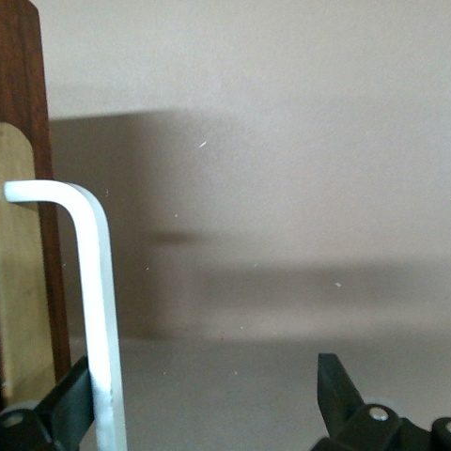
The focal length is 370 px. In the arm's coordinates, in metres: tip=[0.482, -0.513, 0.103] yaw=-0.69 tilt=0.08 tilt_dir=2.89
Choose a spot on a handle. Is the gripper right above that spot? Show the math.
Handle: at (91, 310)
Going straight down, the gripper lands at: (231, 294)
Gap right in the image ≈ -0.038 m
Gap up in the image ≈ 0.037 m (measured parallel to the ground, though from here the point appears below the landing spot)
Image right, in the arm's axes = (cos(yaw), sin(yaw)) = (cos(-0.69), sin(-0.69)) = (0.771, -0.637)
Image up, in the arm's axes = (-sin(yaw), cos(yaw)) = (0.637, 0.771)
Move = gap right × image right + gap up × image up = -0.038 × (0.771, -0.637) + 0.037 × (0.637, 0.771) = (-0.006, 0.053) m
Goal = tip + move = (0.482, -0.513) + (-0.006, 0.053) = (0.476, -0.460) m
Length of the move = √((-0.006)² + 0.053²) = 0.053 m
Lined up (within 0.02 m)? 0.053 ≥ 0.02, so no
